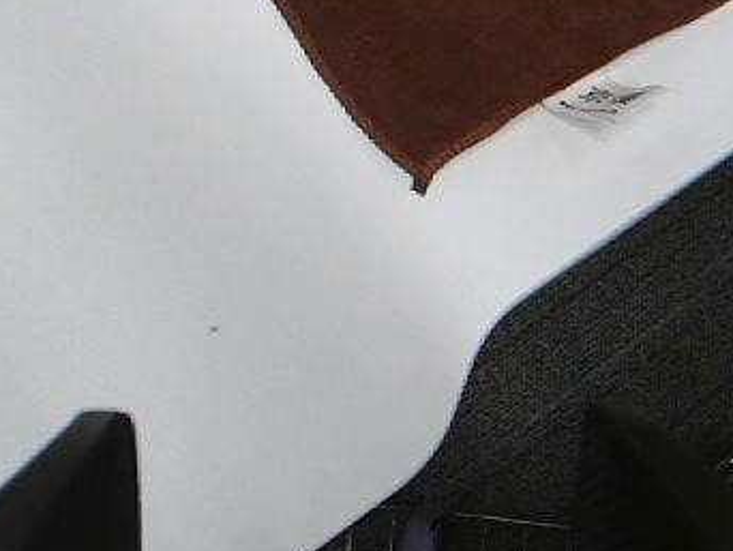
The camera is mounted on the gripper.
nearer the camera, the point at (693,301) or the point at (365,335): The point at (365,335)
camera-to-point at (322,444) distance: 13 in
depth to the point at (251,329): 13 in
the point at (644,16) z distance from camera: 14 in
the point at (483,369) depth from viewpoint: 45 in
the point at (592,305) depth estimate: 46 in
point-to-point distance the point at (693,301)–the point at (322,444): 37 in
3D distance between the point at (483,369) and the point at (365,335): 32 in
